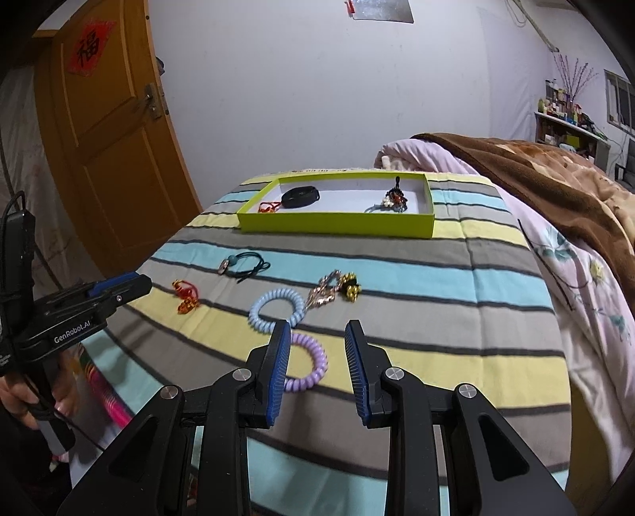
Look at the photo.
Find the depth of pixel (270,143). Measure in millimetres.
Answer: It's roughly 1238 millimetres from the lens.
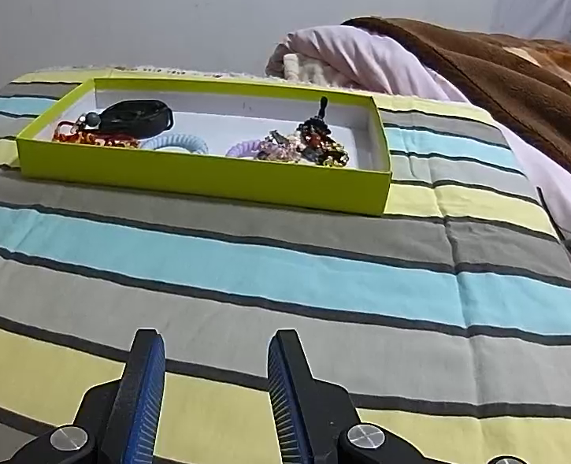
Find the depth of pixel (197,346). Measure in millimetres.
Answer: It's roughly 228 millimetres from the lens.
